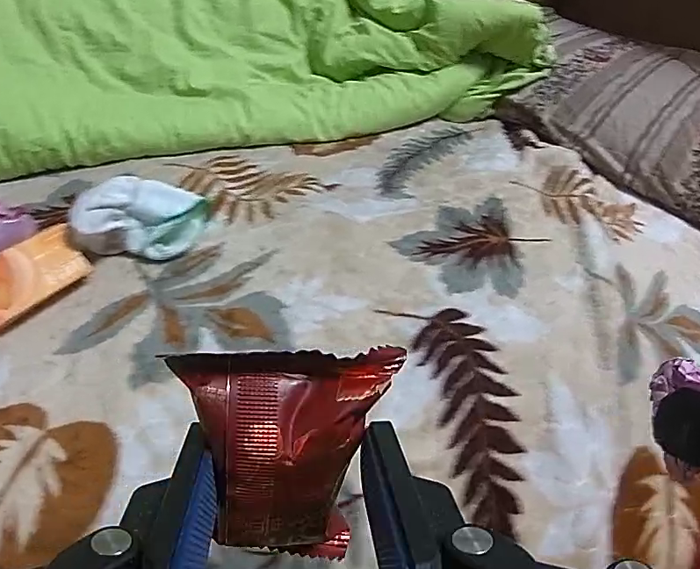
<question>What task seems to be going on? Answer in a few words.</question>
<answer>Picking up a red packet</answer>
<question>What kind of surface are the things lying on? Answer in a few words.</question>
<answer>A leaf-patterned bed covering</answer>
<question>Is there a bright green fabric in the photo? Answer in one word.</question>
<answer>Yes</answer>
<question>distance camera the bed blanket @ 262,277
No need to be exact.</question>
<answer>38 cm</answer>
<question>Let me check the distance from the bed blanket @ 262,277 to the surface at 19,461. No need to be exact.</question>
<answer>21 cm</answer>
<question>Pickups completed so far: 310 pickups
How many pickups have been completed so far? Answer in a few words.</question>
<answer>310 pickups</answer>
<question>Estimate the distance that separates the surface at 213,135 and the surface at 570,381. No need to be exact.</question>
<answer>43 cm</answer>
